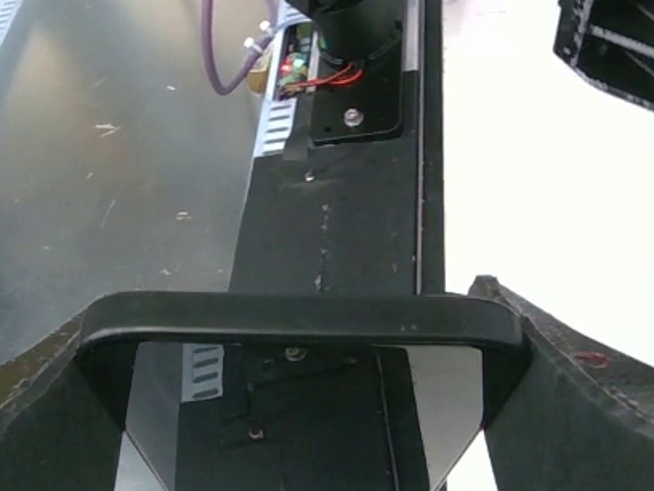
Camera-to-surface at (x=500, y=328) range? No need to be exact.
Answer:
about 11 centimetres
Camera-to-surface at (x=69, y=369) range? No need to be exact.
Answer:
about 10 centimetres
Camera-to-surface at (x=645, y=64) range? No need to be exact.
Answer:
about 21 centimetres
